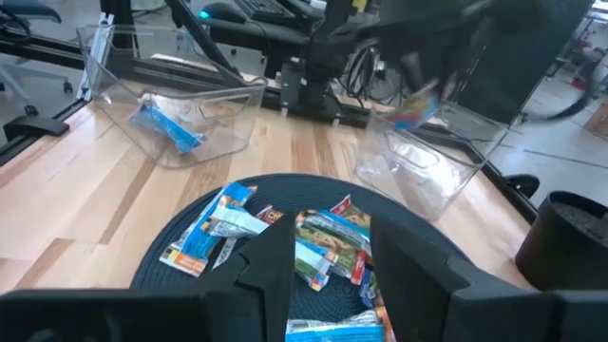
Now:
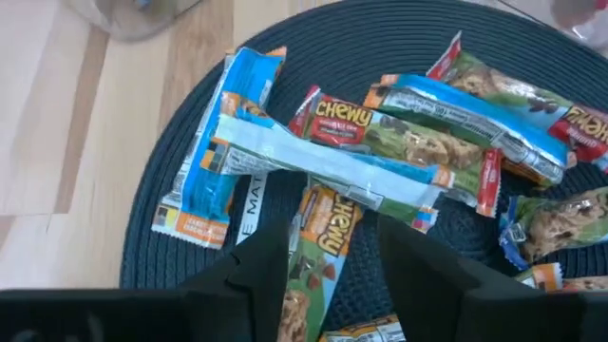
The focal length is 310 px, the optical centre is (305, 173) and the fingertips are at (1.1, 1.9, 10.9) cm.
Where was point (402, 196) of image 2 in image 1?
[308, 259]
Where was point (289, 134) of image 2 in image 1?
[254, 218]
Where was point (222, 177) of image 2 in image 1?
[210, 236]
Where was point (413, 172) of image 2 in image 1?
[315, 248]
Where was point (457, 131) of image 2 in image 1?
[343, 238]
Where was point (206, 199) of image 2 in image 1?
[198, 246]
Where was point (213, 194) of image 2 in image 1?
[202, 244]
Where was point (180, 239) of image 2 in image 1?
[174, 268]
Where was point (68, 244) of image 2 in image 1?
[102, 261]
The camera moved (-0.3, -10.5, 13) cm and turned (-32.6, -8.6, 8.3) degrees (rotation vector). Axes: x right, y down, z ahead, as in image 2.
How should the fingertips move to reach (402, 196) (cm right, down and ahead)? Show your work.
In image 1: (308, 259)
Lens distortion: small
Without the rotation = (308, 259) rotated by (32.6, 8.6, -8.3) degrees = (356, 73)
Disparity in y = 73 − 196 = -123 px
Pixels from centre = 73 − 173 = -100 px
Depth = (focal length × move down − pixels from centre × move ahead) ÷ disparity = (310 × (-10.5) − (-100) × 13) ÷ (-123) = (-3255 − (-1300)) ÷ (-123) = -1955 ÷ (-123) = 15.9 cm
Right of the camera = (x − centre x) × depth ÷ focal length = (402 − 305) × 15.9 ÷ 310 = 5.0 cm
Down from the camera = (y − centre y) × depth ÷ focal length = (196 − 173) × 15.9 ÷ 310 = 1.2 cm
Offset = (right, down, depth) − fingertips = (5.0, 1.2, 15.9) − (1.1, 1.9, 10.9) = (3.9, -0.7, 5.0) cm
If I closed now, would that point be between the fingertips? no
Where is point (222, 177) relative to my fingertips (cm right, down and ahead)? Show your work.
In image 1: (210, 236)
Lens distortion: small
Without the rotation = (210, 236) rotated by (32.6, 8.6, -8.3) degrees = (254, 65)
Disparity in y = 65 − 177 = -112 px
Pixels from centre = 65 − 173 = -108 px
Depth = (focal length × move down − pixels from centre × move ahead) ÷ disparity = (310 × (-10.5) − (-108) × 13) ÷ (-112) = (-3255 − (-1404)) ÷ (-112) = -1851 ÷ (-112) = 16.5 cm
Right of the camera = (x − centre x) × depth ÷ focal length = (222 − 305) × 16.5 ÷ 310 = -4.4 cm
Down from the camera = (y − centre y) × depth ÷ focal length = (177 − 173) × 16.5 ÷ 310 = 0.2 cm
Offset = (right, down, depth) − fingertips = (-4.4, 0.2, 16.5) − (1.1, 1.9, 10.9) = (-5.5, -1.7, 5.6) cm
If I closed now, would that point be between the fingertips? no
